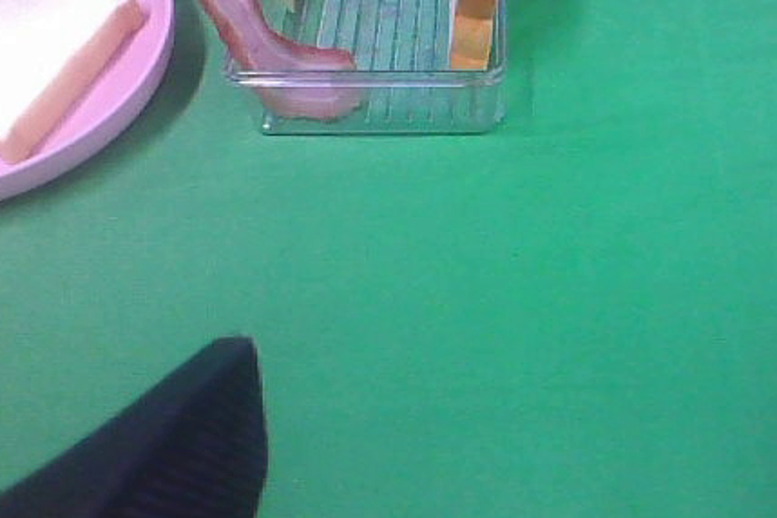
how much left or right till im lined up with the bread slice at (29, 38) 24.2 cm to the left
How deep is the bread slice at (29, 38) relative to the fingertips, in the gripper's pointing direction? About 35.6 cm
